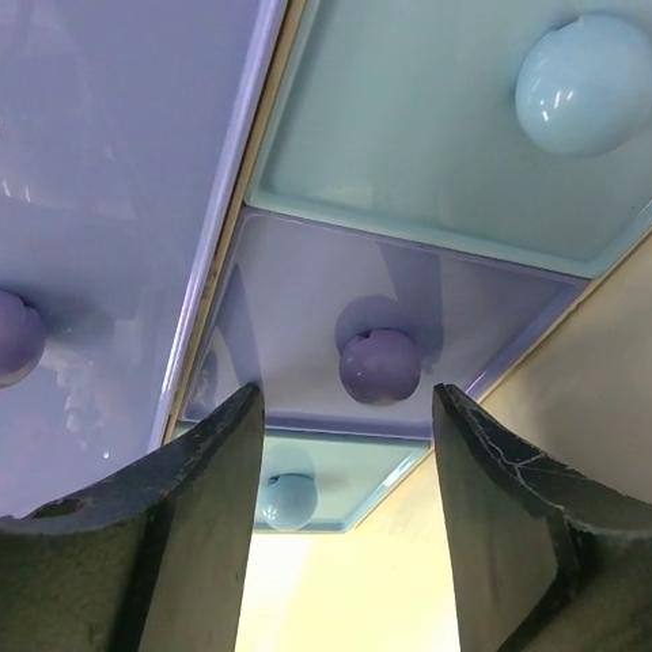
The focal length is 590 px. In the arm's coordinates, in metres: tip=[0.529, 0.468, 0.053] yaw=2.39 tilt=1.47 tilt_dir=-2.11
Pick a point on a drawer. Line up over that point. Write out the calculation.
Drawer: pixel (401, 155)
Spot straight below the gripper: (346, 394)
Error right in the picture ≈ 0.066 m
Error up in the picture ≈ 0.016 m
Picture right, in the arm's axes = (cos(yaw), sin(yaw)) = (cos(2.39), sin(2.39)) = (-0.731, 0.683)
Picture up, in the arm's axes = (-sin(yaw), cos(yaw)) = (-0.683, -0.731)
Move = error right × picture right + error up × picture up = 0.066 × (-0.731, 0.683) + 0.016 × (-0.683, -0.731) = (-0.059, 0.033) m
Target = tip + move = (0.529, 0.468) + (-0.059, 0.033) = (0.470, 0.501) m
Length of the move = √((-0.059)² + 0.033²) = 0.068 m
Lined up before the move (within 0.02 m)? 0.068 ≥ 0.02, so no
